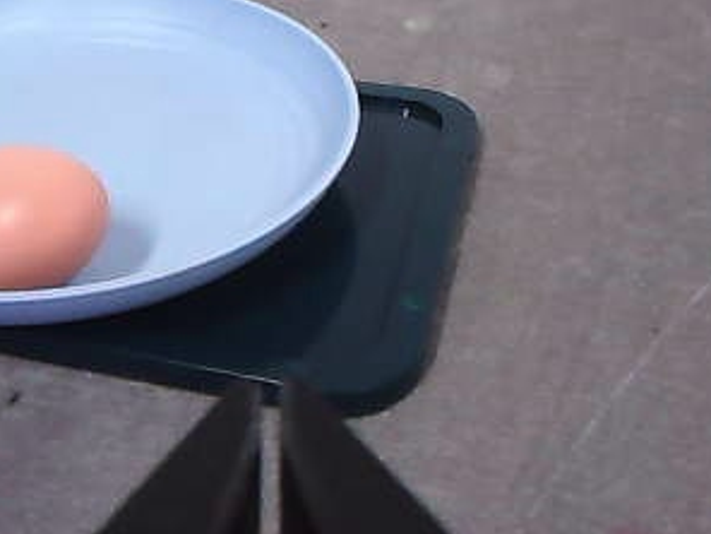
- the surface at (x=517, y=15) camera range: 48 cm.
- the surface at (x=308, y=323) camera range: 31 cm.
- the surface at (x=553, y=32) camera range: 47 cm.
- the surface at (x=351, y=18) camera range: 47 cm.
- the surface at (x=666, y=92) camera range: 43 cm.
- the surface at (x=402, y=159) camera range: 38 cm.
